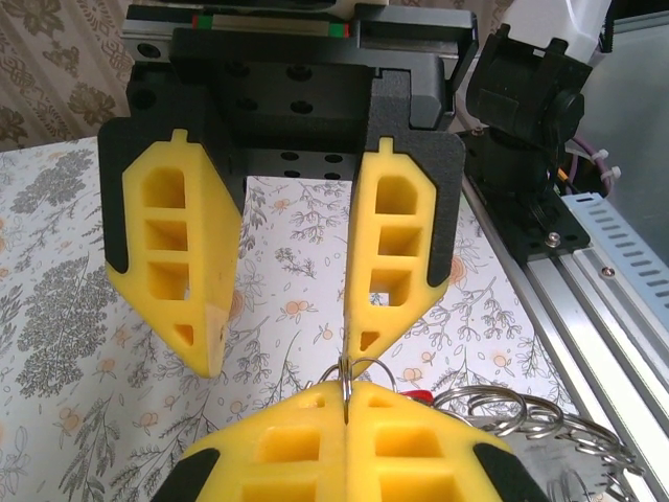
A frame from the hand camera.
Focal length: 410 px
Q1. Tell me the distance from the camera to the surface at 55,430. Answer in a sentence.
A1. The surface at 55,430 lies at roughly 308 millimetres from the camera.

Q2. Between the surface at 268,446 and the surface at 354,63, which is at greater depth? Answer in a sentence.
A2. Comparing the surface at 268,446 with the surface at 354,63, the object at greater depth is the surface at 354,63.

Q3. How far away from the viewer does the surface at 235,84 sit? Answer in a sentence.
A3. The surface at 235,84 lies at roughly 111 millimetres from the camera.

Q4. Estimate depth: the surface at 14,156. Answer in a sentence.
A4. Looking through the camera, the surface at 14,156 is about 581 millimetres away.

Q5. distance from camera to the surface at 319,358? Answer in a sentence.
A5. The distance between the lens and the surface at 319,358 is 325 millimetres.

